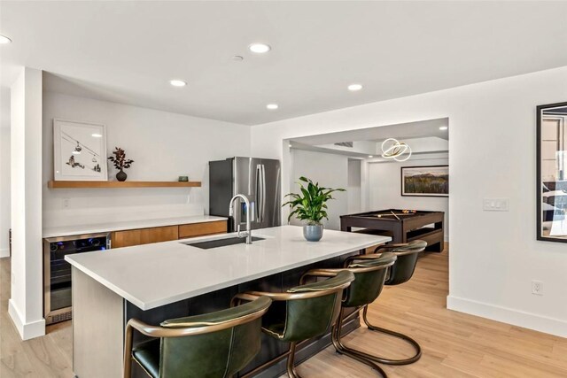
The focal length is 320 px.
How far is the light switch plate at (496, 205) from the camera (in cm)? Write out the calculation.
Endpoints: (483, 204), (509, 204)
True size ≈ 26.7 cm
Size in pixels = 509 − 483 = 26 px
Distance from the camera = focal length × true size / size in pixels = 320 × 26.7 / 26 = 328.6 cm
